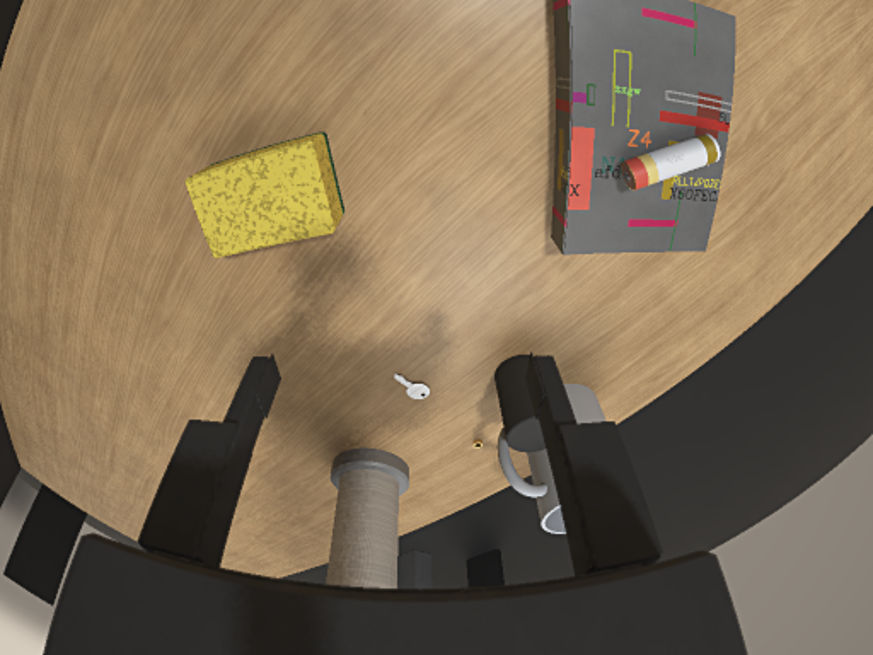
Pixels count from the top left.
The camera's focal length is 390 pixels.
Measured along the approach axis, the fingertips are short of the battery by 9.8 centimeters.
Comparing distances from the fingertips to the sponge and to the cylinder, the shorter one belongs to the sponge.
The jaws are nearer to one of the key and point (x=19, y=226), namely the key.
